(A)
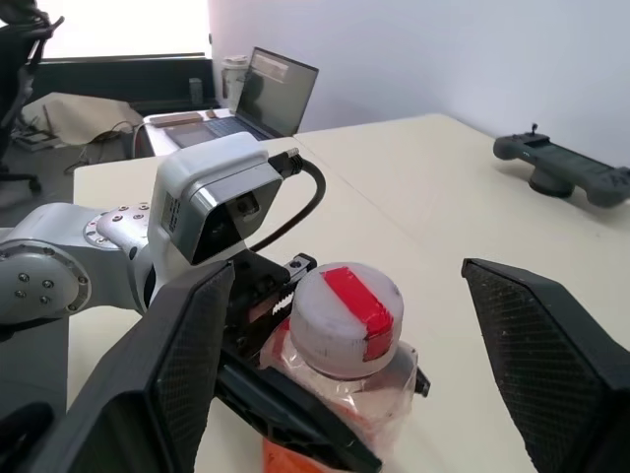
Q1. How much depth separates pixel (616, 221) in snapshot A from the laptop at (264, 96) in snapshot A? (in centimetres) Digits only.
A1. 60.4

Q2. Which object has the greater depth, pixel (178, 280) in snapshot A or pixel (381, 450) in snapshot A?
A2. pixel (381, 450) in snapshot A

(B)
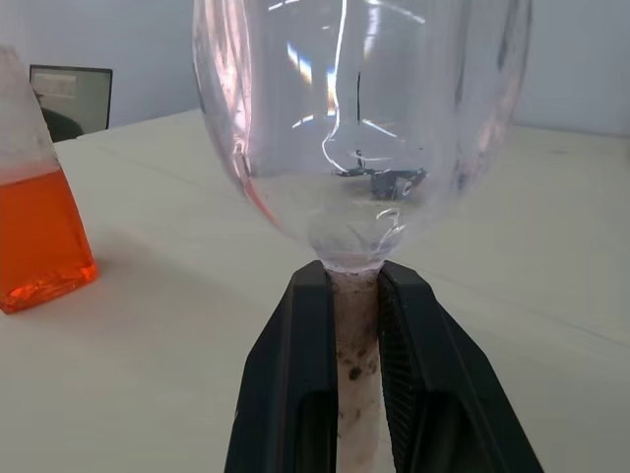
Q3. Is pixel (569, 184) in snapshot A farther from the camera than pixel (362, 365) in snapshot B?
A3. Yes

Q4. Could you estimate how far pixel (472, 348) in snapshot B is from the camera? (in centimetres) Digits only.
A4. 6.5

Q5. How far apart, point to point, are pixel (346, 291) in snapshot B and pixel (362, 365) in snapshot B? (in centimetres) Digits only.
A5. 1.9

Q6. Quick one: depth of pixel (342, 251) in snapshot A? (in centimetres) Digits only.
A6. 45.8

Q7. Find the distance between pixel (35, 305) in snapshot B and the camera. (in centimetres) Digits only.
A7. 21.0

